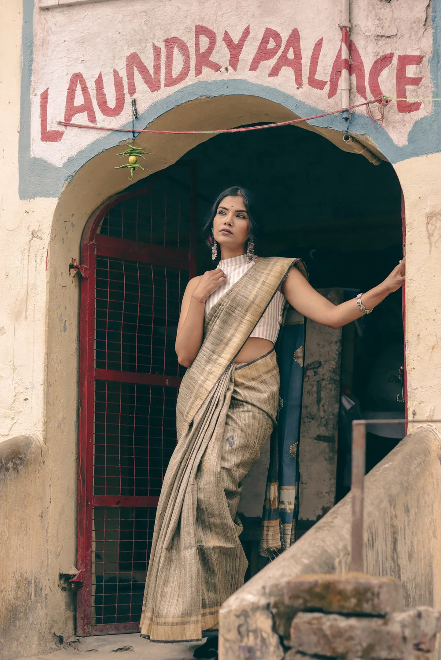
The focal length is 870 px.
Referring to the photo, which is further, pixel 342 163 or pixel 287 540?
pixel 342 163

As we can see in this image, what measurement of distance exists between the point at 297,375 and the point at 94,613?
1.71 meters

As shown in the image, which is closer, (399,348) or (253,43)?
(253,43)

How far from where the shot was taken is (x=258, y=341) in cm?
452

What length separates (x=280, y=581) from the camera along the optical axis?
9.11ft

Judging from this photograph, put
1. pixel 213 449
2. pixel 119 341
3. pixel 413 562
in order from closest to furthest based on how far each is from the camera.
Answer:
pixel 413 562 → pixel 213 449 → pixel 119 341

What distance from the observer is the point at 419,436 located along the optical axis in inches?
150

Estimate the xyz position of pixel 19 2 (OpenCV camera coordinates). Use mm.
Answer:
(-1149, -1876, 4953)

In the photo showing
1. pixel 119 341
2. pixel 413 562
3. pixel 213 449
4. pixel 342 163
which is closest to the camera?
pixel 413 562

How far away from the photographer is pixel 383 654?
2.55 meters

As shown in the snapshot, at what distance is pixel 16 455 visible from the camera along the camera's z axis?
438cm

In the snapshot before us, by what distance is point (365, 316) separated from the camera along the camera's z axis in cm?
635

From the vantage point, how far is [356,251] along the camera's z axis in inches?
268

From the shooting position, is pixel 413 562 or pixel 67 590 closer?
pixel 413 562

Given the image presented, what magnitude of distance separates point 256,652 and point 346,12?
3.03 m

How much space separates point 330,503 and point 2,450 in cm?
213

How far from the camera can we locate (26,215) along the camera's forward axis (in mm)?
4789

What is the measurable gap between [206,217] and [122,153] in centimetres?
58

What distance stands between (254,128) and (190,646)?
2.70m

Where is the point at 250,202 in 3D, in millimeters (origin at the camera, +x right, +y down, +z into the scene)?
(159, -688, 4672)

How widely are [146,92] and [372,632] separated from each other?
3115mm

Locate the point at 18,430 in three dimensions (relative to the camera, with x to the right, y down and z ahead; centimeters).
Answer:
(-108, 54, 464)

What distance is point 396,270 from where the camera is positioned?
4.09 meters
